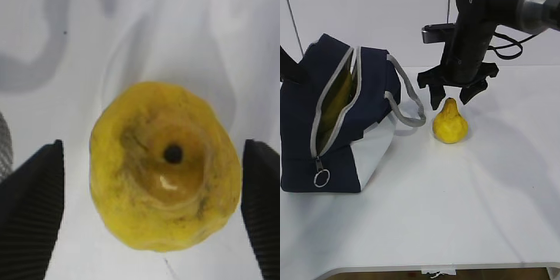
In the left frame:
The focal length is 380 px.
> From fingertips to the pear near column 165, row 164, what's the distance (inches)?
0.4 in
